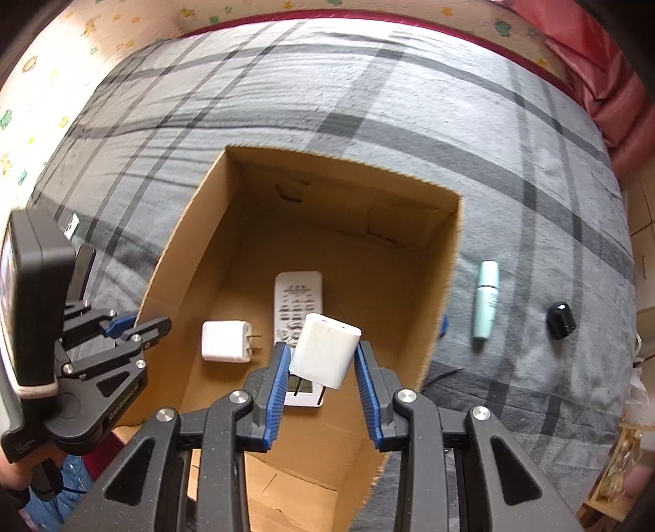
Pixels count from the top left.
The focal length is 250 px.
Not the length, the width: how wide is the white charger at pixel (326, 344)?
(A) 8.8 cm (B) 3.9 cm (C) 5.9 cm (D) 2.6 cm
(D) 2.6 cm

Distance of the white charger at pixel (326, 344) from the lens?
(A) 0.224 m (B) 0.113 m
(B) 0.113 m

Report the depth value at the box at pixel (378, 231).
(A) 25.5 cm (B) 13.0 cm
(A) 25.5 cm

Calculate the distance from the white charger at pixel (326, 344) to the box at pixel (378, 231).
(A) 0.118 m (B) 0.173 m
(B) 0.173 m

